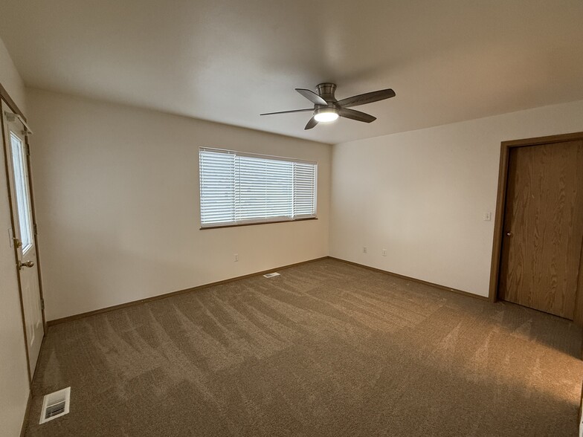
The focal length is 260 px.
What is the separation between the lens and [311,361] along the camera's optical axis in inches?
91.7

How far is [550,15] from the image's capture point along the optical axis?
1515 mm

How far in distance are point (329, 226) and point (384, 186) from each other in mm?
1583

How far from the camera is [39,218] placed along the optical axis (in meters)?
2.75

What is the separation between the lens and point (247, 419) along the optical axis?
5.68ft

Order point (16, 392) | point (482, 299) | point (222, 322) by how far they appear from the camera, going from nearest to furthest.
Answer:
point (16, 392), point (222, 322), point (482, 299)

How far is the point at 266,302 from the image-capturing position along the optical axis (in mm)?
3543

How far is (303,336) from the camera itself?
273 centimetres

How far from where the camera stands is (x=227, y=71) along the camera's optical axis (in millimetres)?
2260

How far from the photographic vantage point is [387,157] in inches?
183

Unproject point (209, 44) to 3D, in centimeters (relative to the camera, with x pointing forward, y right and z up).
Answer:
(185, -58, 124)

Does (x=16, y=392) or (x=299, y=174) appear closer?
(x=16, y=392)

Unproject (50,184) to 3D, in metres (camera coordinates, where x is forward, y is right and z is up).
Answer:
(2.79, -2.58, 0.36)

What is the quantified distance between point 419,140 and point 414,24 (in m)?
2.88

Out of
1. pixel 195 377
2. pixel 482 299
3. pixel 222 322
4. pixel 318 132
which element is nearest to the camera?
pixel 195 377

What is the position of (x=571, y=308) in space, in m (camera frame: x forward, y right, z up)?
(3.12, 3.36, -1.07)

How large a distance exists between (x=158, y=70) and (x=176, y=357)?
2.54 meters

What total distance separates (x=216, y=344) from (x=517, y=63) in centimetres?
357

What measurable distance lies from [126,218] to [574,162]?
5.41m

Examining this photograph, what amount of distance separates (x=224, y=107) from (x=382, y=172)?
2966mm

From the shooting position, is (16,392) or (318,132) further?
(318,132)

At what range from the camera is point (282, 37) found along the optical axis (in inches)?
69.7
